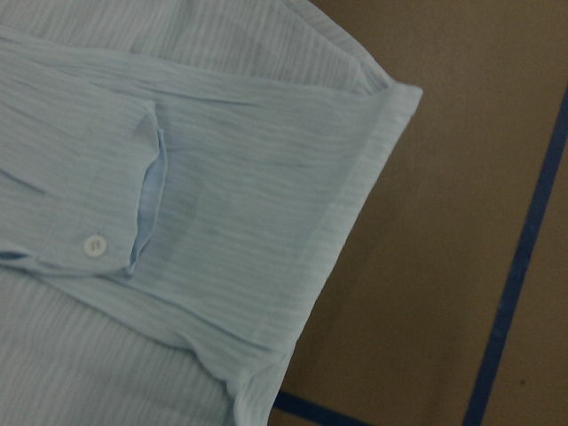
Give me the width of the white button @ (95, 244), please. Answer in inches. Just the number.
0.5
What's the z-distance of the white button @ (95, 244) from the camera? Answer in inches. Just the number.
9.1
